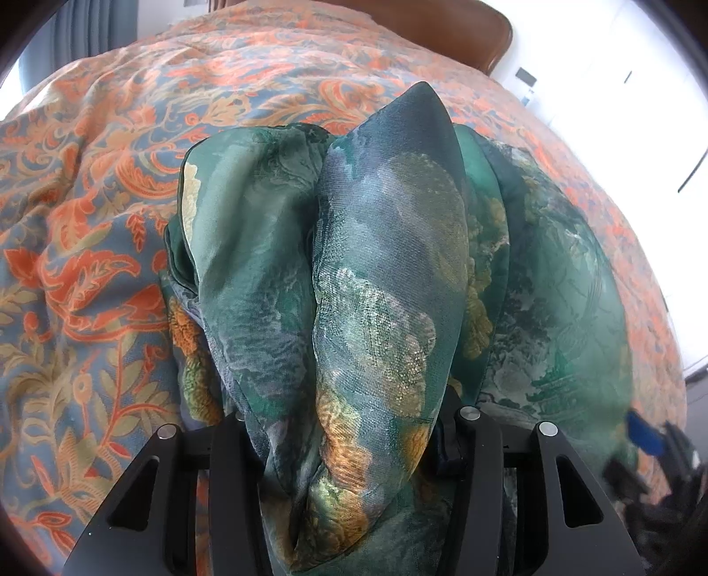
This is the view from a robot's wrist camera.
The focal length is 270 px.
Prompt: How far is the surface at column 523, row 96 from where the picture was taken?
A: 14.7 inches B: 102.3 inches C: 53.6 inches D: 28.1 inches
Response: C

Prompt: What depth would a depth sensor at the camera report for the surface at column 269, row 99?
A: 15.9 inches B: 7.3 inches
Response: B

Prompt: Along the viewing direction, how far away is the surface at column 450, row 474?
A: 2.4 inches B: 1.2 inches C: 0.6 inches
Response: A

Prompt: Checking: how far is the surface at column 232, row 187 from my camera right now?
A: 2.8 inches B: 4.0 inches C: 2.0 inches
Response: A

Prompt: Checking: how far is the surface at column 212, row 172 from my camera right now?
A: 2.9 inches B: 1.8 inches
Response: A

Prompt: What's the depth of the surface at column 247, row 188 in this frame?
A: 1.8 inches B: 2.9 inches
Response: B

